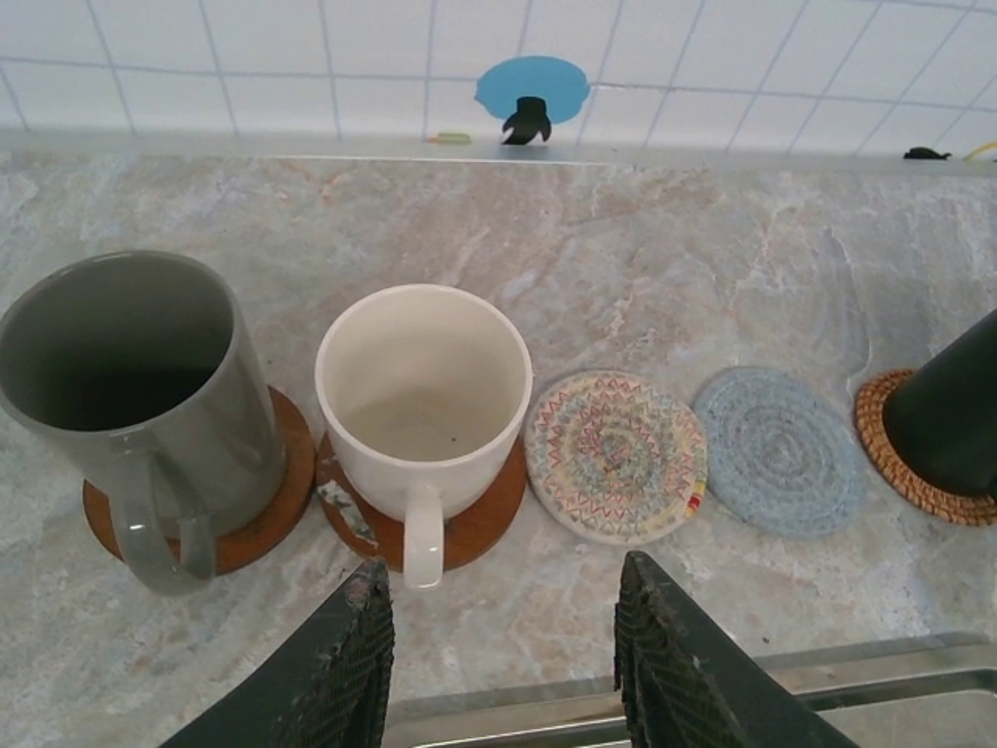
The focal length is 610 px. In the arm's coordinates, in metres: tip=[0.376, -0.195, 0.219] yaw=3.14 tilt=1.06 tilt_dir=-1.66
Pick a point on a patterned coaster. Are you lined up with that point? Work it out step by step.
Patterned coaster: pixel (614, 448)
Spot straight below the gripper: (435, 707)
Gap right in the image ≈ 0.094 m
Gap up in the image ≈ 0.130 m
Image right, in the arm's axes = (cos(yaw), sin(yaw)) = (cos(3.14), sin(3.14)) = (-1.000, 0.002)
Image up, in the arm's axes = (-sin(yaw), cos(yaw)) = (-0.002, -1.000)
Move = gap right * image right + gap up * image up = 0.094 * (-1.000, 0.002) + 0.130 * (-0.002, -1.000) = (-0.094, -0.130) m
Target = tip + move = (0.376, -0.195) + (-0.094, -0.130) = (0.282, -0.325) m
Distance to move = sqrt((-0.094)^2 + (-0.130)^2) = 0.160 m
Lined up (within 0.02 m)? 0.160 >= 0.02, so no
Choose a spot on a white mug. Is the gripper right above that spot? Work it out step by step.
White mug: pixel (424, 370)
Spot straight below the gripper: (435, 707)
Gap right in the image ≈ -0.015 m
Gap up in the image ≈ 0.136 m
Image right, in the arm's axes = (cos(yaw), sin(yaw)) = (cos(3.14), sin(3.14)) = (-1.000, 0.002)
Image up, in the arm's axes = (-sin(yaw), cos(yaw)) = (-0.002, -1.000)
Move = gap right * image right + gap up * image up = -0.015 * (-1.000, 0.002) + 0.136 * (-0.002, -1.000) = (0.015, -0.136) m
Target = tip + move = (0.376, -0.195) + (0.015, -0.136) = (0.391, -0.331) m
Distance to move = sqrt(0.015^2 + (-0.136)^2) = 0.137 m
Lined up (within 0.02 m)? 0.137 >= 0.02, so no
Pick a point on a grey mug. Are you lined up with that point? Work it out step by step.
Grey mug: pixel (130, 366)
Spot straight below the gripper: (435, 707)
Gap right in the image ≈ -0.143 m
Gap up in the image ≈ 0.124 m
Image right, in the arm's axes = (cos(yaw), sin(yaw)) = (cos(3.14), sin(3.14)) = (-1.000, 0.002)
Image up, in the arm's axes = (-sin(yaw), cos(yaw)) = (-0.002, -1.000)
Move = gap right * image right + gap up * image up = -0.143 * (-1.000, 0.002) + 0.124 * (-0.002, -1.000) = (0.143, -0.124) m
Target = tip + move = (0.376, -0.195) + (0.143, -0.124) = (0.519, -0.319) m
Distance to move = sqrt(0.143^2 + (-0.124)^2) = 0.189 m
Lined up (within 0.02 m)? 0.189 >= 0.02, so no
